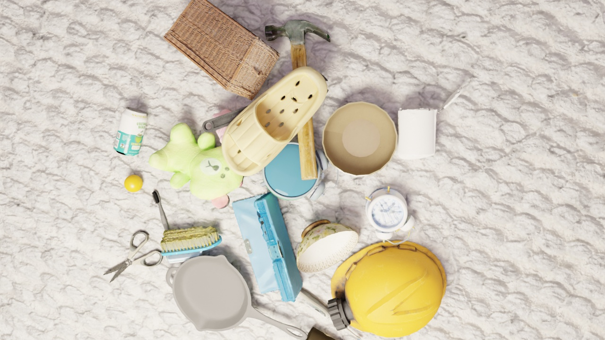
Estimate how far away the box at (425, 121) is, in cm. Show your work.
Edges: (468, 82), (398, 157)
True span across the view ≈ 20.4 cm
Span in pixels = sqrt((468 - 398)^2 + (157 - 82)^2) = 103 px
Focal length ≈ 430 px
Depth = focal length * true span / span in pixels = 430 * 20.4 / 103 = 85.2 cm
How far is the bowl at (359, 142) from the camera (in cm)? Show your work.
Edges: (322, 138), (397, 138)
True span across the view ≈ 15.6 cm
Span in pixels = 397 - 322 = 75 px
Depth = focal length * true span / span in pixels = 430 * 15.6 / 75 = 89.4 cm
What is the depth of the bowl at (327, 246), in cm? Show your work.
Edges: (298, 245), (355, 245)
True span across the view ≈ 12.2 cm
Span in pixels = 355 - 298 = 57 px
Depth = focal length * true span / span in pixels = 430 * 12.2 / 57 = 92.0 cm
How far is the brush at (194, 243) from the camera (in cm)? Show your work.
Edges: (161, 247), (221, 240)
True span across the view ≈ 13.9 cm
Span in pixels = sqrt((221 - 161)^2 + (247 - 240)^2) = 60 px
Depth = focal length * true span / span in pixels = 430 * 13.9 / 60 = 99.6 cm
